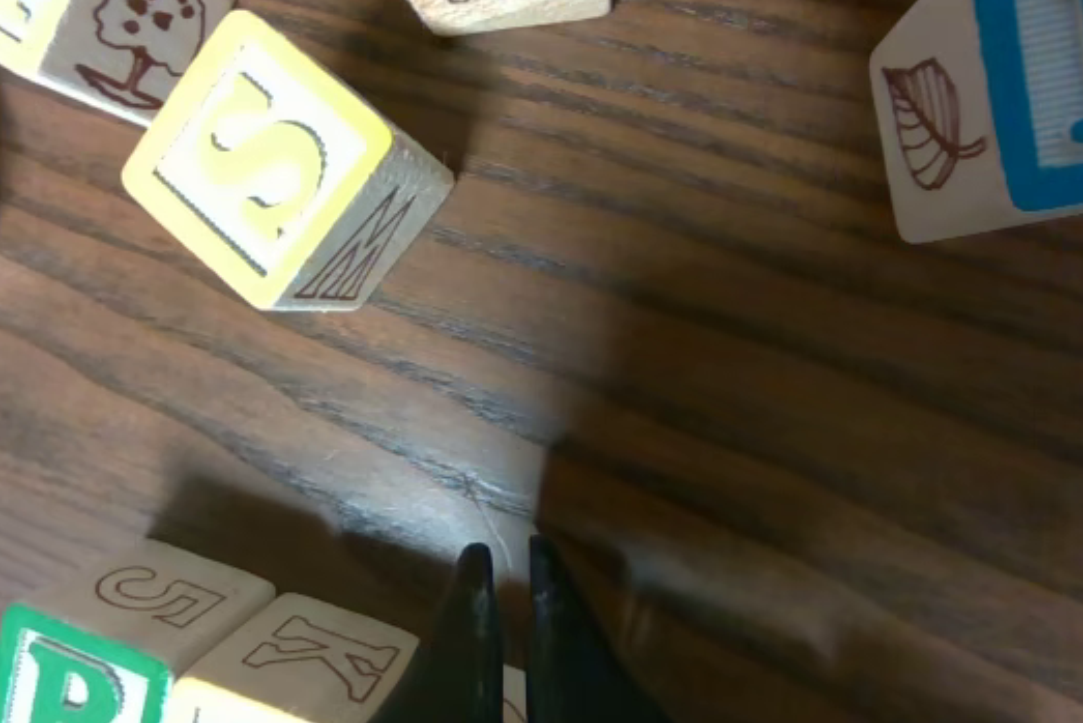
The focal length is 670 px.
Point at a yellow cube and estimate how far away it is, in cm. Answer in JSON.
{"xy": [280, 179], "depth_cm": 8.8}
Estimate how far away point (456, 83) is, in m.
0.113
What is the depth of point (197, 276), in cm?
12.5
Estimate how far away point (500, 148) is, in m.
0.112
